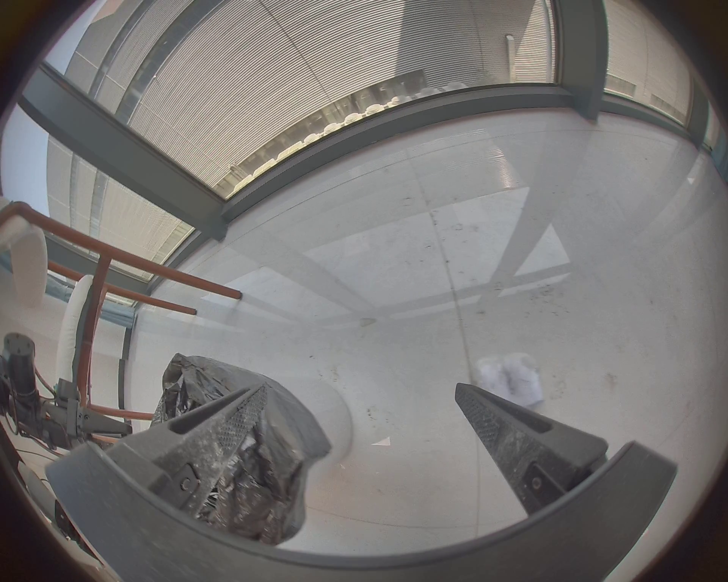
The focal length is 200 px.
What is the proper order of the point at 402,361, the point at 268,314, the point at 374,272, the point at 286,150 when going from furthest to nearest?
1. the point at 286,150
2. the point at 268,314
3. the point at 374,272
4. the point at 402,361

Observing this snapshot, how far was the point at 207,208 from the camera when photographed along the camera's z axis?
0.66 meters

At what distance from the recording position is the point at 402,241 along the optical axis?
378 millimetres

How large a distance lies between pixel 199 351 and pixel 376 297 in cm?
69.1

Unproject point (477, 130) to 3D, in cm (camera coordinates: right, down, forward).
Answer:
(30.7, -43.0, 38.5)

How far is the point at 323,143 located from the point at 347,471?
0.87 meters

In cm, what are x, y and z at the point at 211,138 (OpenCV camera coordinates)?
(-54.6, -55.0, 48.0)

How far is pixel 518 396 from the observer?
0.568 feet

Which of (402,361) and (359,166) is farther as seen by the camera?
(359,166)

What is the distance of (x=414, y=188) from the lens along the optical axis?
40.5 centimetres

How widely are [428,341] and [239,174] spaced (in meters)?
0.89

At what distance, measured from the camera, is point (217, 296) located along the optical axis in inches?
24.17

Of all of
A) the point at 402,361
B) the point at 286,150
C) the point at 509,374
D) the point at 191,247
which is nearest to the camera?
the point at 509,374

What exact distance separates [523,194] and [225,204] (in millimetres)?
1057

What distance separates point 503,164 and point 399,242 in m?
0.31

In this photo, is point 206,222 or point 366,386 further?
point 206,222

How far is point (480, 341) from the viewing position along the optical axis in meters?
0.27

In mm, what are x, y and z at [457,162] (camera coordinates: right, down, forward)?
(222, -303, 382)

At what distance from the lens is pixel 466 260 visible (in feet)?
1.04

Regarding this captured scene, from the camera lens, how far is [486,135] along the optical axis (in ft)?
1.22

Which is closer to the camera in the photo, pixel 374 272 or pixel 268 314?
pixel 374 272

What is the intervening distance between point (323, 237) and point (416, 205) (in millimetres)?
230

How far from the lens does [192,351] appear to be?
0.60 m
